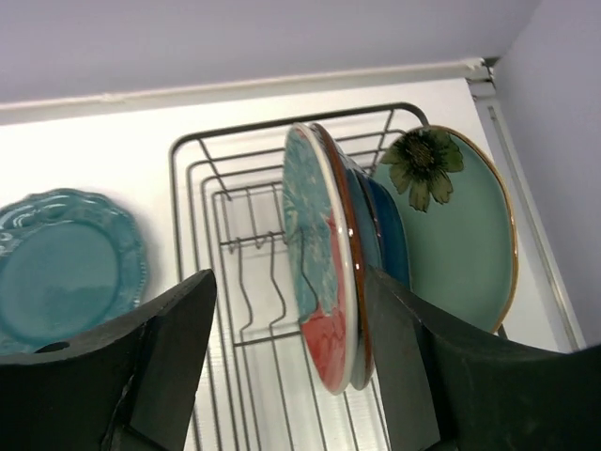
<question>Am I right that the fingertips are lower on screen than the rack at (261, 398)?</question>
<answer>No.</answer>
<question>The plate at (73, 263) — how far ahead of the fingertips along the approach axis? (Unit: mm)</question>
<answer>151 millimeters.</answer>
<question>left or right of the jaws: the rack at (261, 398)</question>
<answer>Left.</answer>
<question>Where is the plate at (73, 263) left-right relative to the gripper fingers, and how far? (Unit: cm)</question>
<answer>Left by 24.7 centimeters.</answer>
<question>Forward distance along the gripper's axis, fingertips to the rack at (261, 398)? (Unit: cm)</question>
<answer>2.8 centimeters.</answer>
